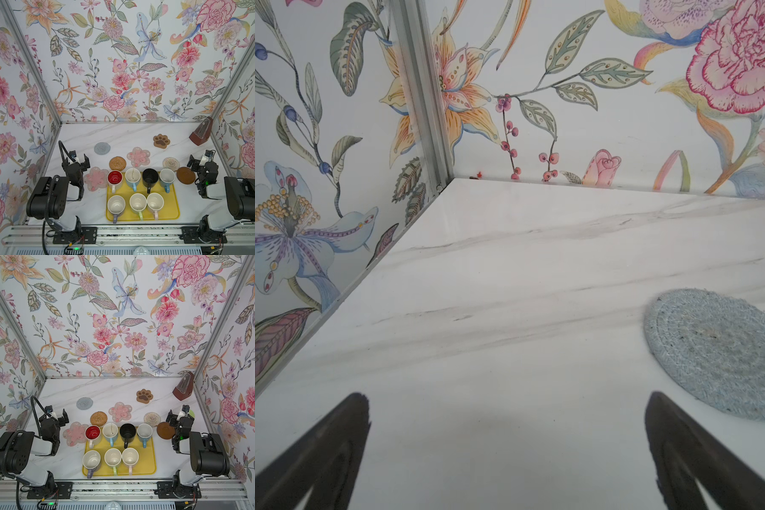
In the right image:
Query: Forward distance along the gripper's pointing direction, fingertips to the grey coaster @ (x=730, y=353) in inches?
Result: 3.7 inches.
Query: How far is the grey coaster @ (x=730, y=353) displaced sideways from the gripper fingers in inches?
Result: 6.6 inches to the right.
